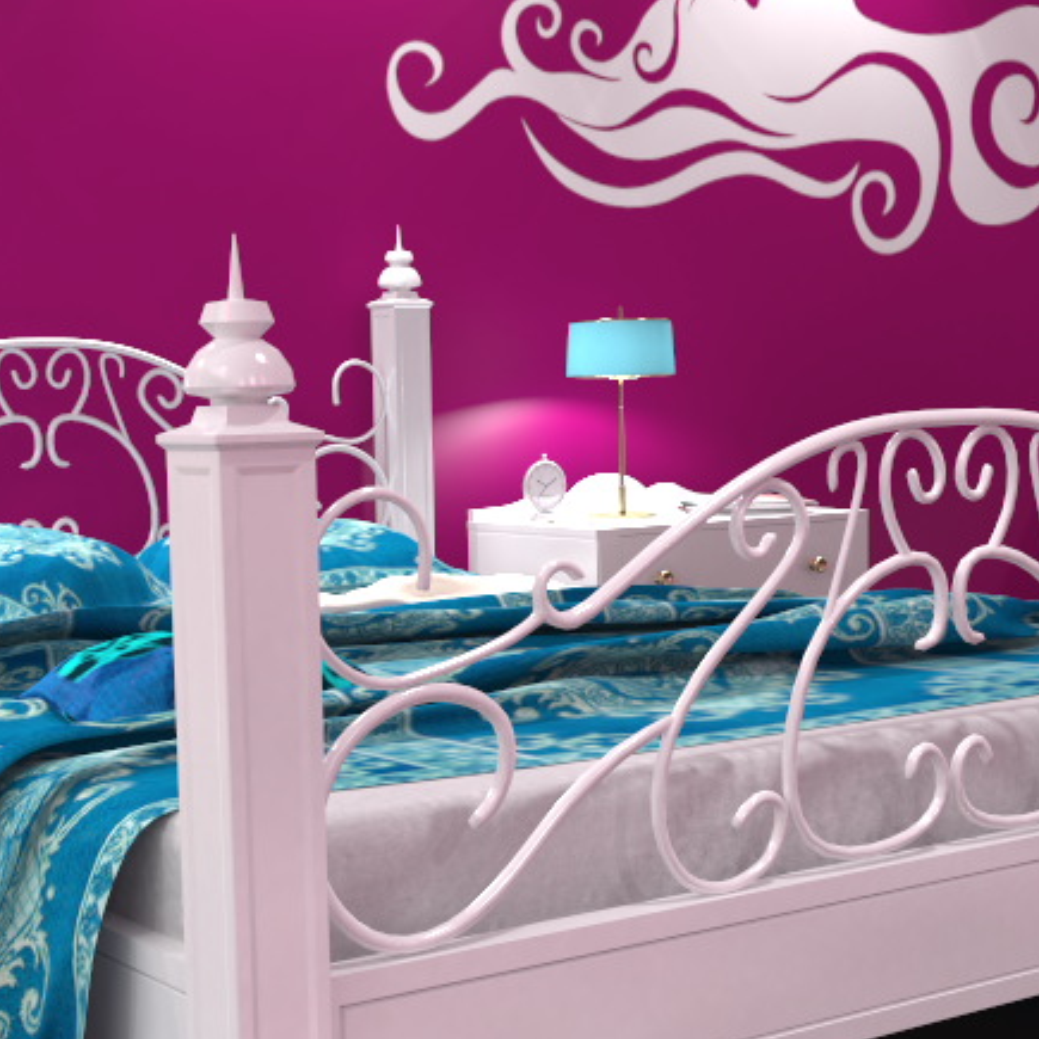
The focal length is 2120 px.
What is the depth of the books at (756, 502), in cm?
456.7
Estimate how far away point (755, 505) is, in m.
4.56
